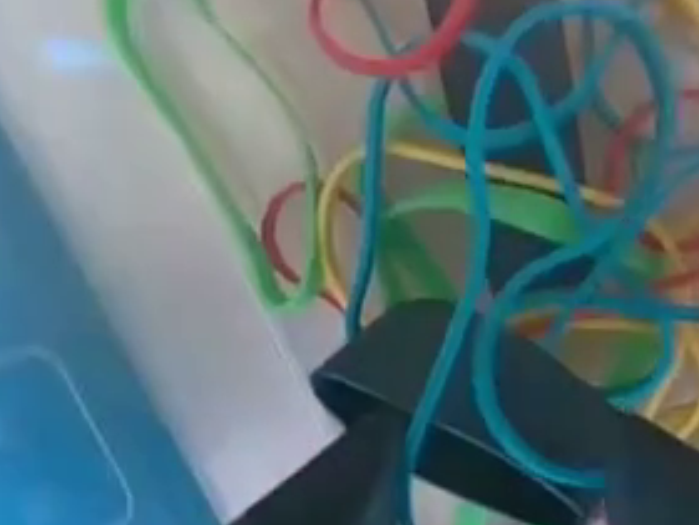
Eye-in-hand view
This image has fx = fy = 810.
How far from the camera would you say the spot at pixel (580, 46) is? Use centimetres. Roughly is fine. 13
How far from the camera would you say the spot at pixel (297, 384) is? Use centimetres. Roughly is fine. 17
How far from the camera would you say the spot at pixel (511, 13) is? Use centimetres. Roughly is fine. 13
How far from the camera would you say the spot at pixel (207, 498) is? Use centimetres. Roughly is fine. 18
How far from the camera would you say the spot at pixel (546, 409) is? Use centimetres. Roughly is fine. 12
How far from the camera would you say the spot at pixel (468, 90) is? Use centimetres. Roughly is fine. 13
